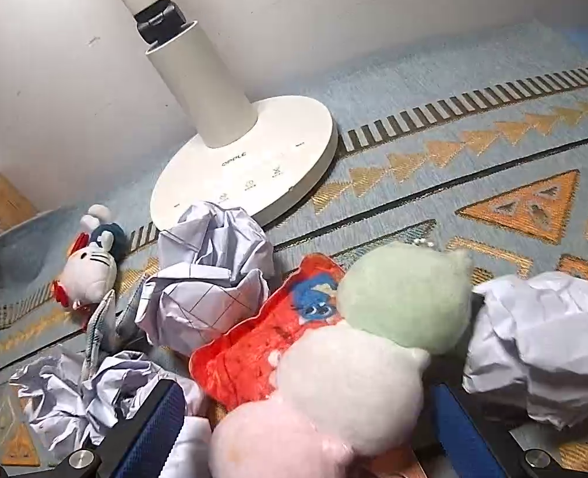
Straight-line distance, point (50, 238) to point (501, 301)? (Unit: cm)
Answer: approx. 42.6 cm
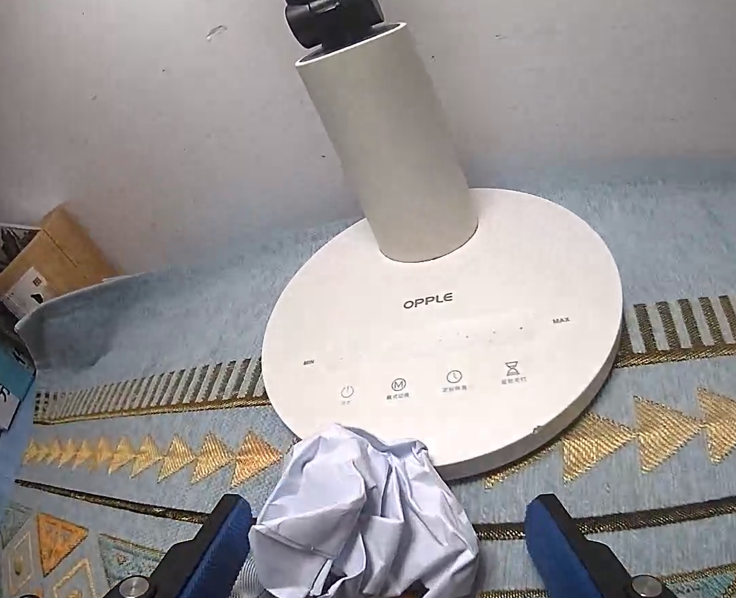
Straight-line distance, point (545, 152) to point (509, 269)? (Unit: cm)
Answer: approx. 9.5 cm
